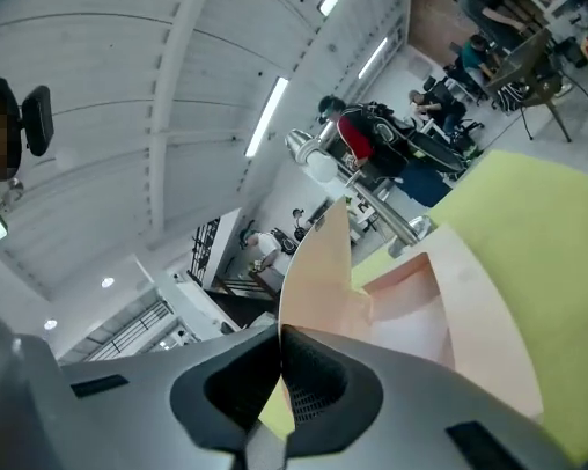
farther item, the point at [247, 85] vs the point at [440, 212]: point at [247, 85]
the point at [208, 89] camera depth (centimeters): 156
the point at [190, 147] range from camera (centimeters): 201
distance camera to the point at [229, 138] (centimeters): 248
